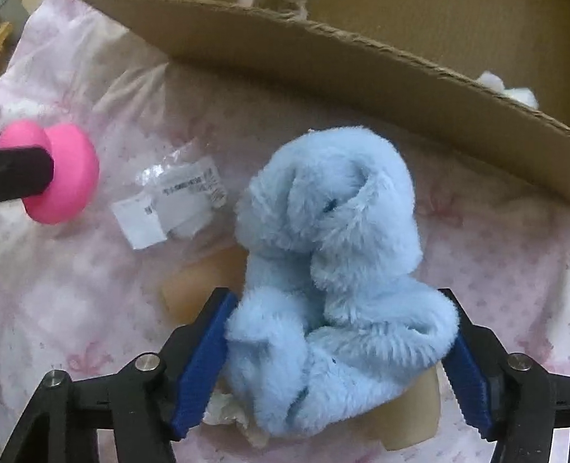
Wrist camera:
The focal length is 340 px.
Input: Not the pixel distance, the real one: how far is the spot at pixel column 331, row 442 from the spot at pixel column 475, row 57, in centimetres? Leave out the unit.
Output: 20.6
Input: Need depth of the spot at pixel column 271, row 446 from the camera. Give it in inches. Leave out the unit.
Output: 4.7
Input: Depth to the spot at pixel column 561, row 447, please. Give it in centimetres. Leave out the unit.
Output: 9.7
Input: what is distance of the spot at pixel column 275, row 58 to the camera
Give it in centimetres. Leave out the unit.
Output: 12.7
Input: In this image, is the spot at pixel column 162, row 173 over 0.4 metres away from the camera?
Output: no
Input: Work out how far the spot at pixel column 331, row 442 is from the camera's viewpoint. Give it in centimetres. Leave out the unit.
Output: 11.8
